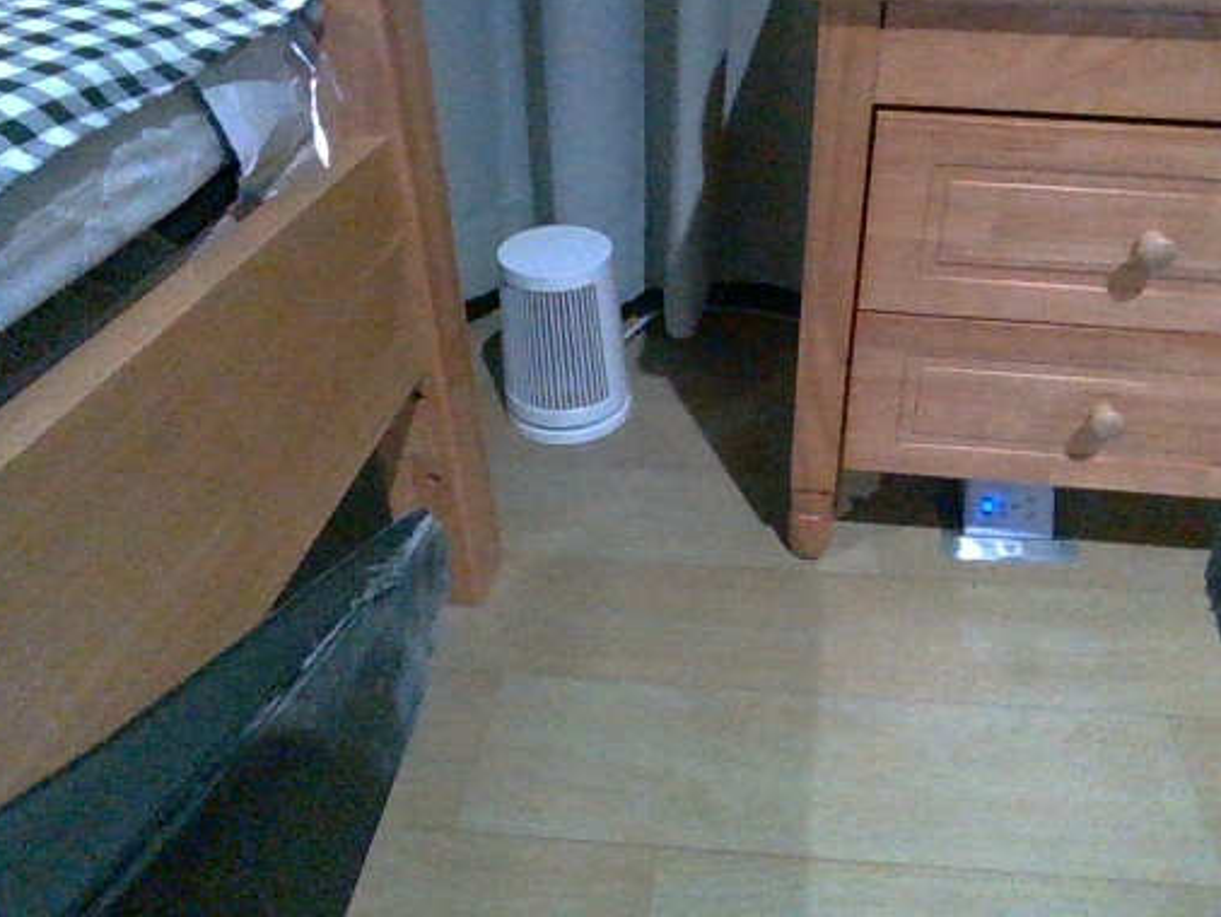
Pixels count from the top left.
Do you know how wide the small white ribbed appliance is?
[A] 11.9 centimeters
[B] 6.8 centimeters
[A] 11.9 centimeters
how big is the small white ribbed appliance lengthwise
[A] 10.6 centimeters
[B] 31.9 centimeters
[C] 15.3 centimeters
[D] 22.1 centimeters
[D] 22.1 centimeters
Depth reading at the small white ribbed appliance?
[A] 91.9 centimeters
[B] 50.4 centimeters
[A] 91.9 centimeters
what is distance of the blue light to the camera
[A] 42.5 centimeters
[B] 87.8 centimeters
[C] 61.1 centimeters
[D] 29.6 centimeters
[B] 87.8 centimeters
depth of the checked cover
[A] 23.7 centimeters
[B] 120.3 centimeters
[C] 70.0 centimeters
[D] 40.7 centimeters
[D] 40.7 centimeters
